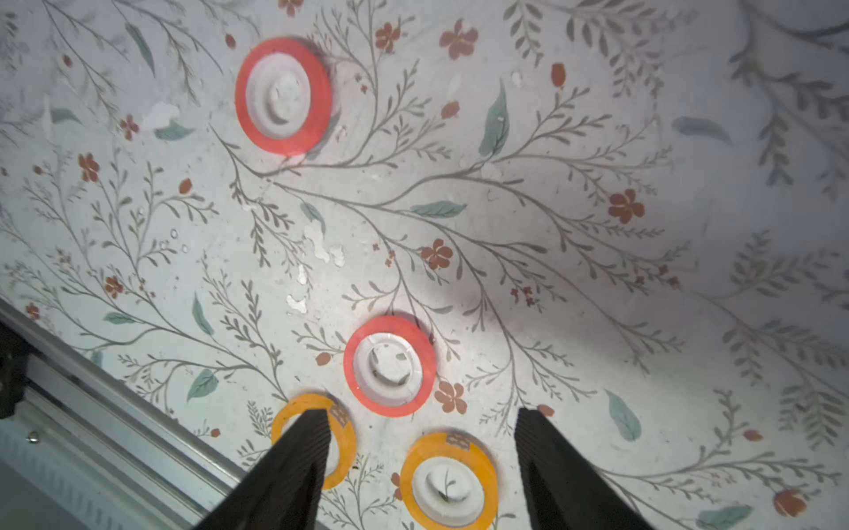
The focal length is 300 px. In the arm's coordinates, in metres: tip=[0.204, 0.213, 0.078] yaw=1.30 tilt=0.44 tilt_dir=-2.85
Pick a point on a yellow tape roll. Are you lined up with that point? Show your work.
Yellow tape roll: at (440, 446)
Where the gripper would land: (453, 346)
Error right in the image ≈ -0.006 m
Error up in the image ≈ -0.053 m
Image right, in the arm's axes = (cos(yaw), sin(yaw)) = (cos(1.30), sin(1.30)) = (0.267, 0.964)
Image up, in the arm's axes = (-sin(yaw), cos(yaw)) = (-0.964, 0.267)
Move = error right × image right + error up × image up = -0.006 × (0.267, 0.964) + (-0.053) × (-0.964, 0.267) = (0.049, -0.020) m
New position = tip + move = (0.204, 0.213) + (0.049, -0.020) = (0.253, 0.193) m
Length of the move = √(0.049² + (-0.020)²) = 0.053 m
Lined up (within 0.02 m)? 0.053 ≥ 0.02, so no
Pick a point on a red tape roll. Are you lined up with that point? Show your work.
Red tape roll: at (293, 146)
Where the gripper would land: (453, 346)
Error right in the image ≈ -0.087 m
Error up in the image ≈ 0.100 m
Image right, in the arm's axes = (cos(yaw), sin(yaw)) = (cos(1.30), sin(1.30)) = (0.267, 0.964)
Image up, in the arm's axes = (-sin(yaw), cos(yaw)) = (-0.964, 0.267)
Move = error right × image right + error up × image up = -0.087 × (0.267, 0.964) + 0.100 × (-0.964, 0.267) = (-0.120, -0.057) m
New position = tip + move = (0.204, 0.213) + (-0.120, -0.057) = (0.084, 0.156) m
Length of the move = √((-0.120)² + (-0.057)²) = 0.133 m
Lined up (within 0.02 m)? 0.133 ≥ 0.02, so no
